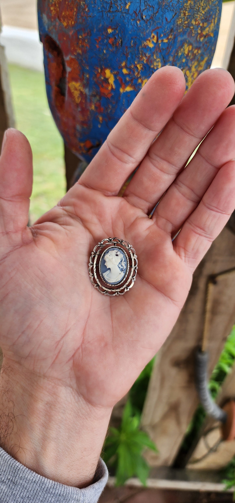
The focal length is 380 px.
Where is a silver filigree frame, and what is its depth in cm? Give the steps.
Position in the image: (129, 265)
Endpoints: (113, 237), (113, 296)
Apparent span = 296 - 237 = 59 px
Physical span ~ 2.9 cm
Distance = focal length * physical span / apparent span = 380 * 2.9 / 59 = 18.7 cm
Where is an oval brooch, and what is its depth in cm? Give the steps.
Position in the image: (113, 266)
Endpoints: (111, 296), (114, 237)
Apparent span = sqrt((114 - 111)**2 + (296 - 237)**2) = 59 px
Physical span ~ 2.9 cm
Distance = focal length * physical span / apparent span = 380 * 2.9 / 59 = 18.7 cm
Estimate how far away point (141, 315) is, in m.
0.183
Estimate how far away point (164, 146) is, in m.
0.176
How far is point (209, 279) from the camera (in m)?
0.242
